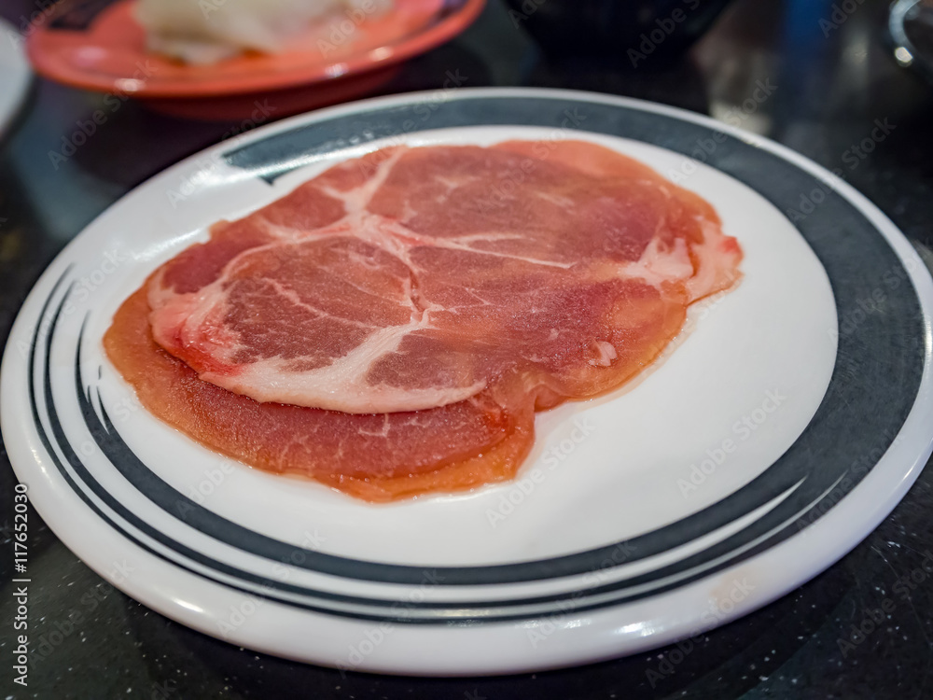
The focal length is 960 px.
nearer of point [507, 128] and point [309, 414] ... point [309, 414]
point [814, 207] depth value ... 192 millimetres
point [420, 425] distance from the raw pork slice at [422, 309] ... 27 millimetres
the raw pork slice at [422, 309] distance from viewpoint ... 179 millimetres
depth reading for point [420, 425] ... 160 millimetres
